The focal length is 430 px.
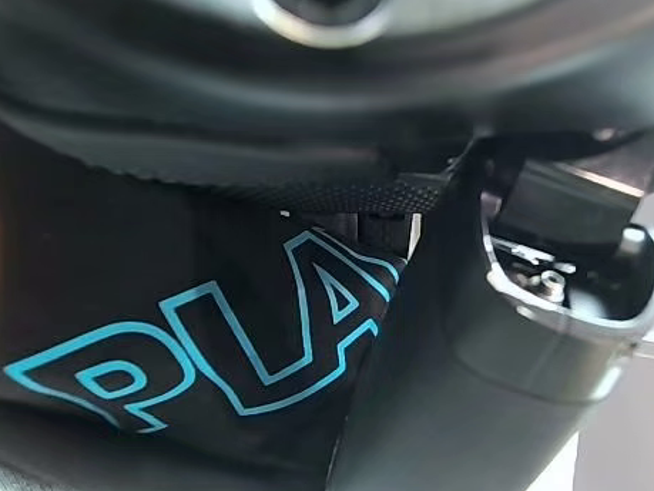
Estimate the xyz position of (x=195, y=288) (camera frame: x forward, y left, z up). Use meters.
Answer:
(0.088, 0.026, -0.009)

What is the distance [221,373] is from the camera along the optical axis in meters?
0.092

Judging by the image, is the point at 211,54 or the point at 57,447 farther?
the point at 57,447

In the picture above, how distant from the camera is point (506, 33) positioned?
0.145 feet

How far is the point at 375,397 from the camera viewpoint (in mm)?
67

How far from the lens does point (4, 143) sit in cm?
7.6

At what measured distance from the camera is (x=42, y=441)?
89mm

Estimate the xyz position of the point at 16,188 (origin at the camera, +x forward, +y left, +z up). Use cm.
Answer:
(7.9, 5.2, 0.9)

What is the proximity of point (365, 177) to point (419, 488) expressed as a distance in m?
0.050

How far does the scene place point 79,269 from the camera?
8.4 centimetres

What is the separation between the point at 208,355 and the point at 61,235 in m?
0.034

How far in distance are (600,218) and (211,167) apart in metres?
0.055

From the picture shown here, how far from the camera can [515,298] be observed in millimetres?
48

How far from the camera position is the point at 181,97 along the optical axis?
53 mm

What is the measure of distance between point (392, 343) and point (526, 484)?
31 mm

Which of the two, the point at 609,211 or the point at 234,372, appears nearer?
the point at 609,211

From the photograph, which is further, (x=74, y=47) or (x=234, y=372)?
(x=234, y=372)

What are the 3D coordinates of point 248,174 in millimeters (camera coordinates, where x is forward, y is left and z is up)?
(67, 11, 10)

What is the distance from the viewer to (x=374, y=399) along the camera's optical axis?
0.222ft

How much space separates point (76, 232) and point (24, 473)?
2.10 inches

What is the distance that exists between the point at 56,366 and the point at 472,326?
0.254 ft
